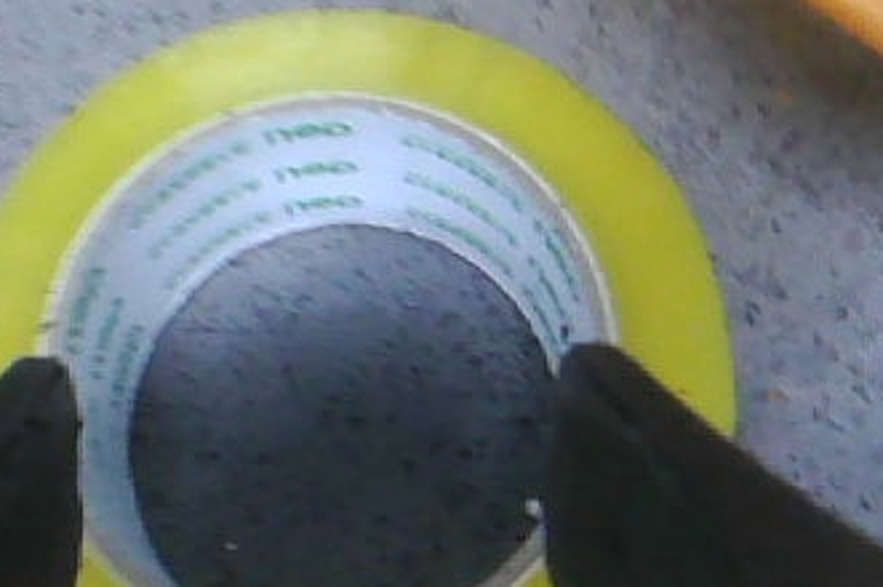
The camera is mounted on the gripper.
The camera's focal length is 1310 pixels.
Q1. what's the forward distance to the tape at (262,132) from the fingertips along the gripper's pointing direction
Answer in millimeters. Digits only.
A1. 96

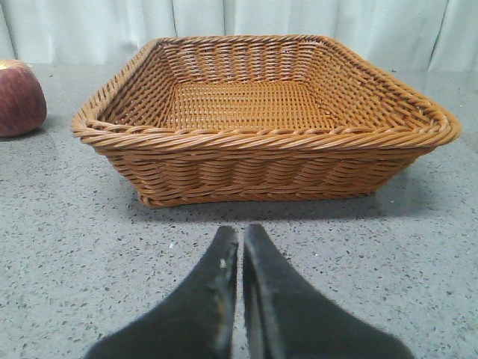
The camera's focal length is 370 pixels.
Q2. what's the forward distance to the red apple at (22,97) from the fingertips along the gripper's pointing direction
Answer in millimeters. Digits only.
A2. 248

